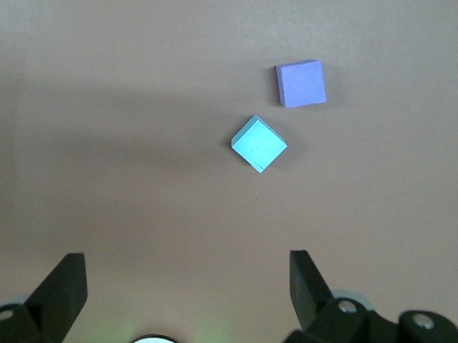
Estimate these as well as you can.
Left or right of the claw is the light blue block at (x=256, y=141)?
Right.
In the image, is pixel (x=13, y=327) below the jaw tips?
Yes.
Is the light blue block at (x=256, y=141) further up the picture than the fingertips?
Yes.
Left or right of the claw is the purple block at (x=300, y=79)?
Right.
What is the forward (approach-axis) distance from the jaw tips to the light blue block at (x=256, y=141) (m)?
0.362 metres.
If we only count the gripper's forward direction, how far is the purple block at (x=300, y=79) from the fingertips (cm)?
34.8 centimetres.
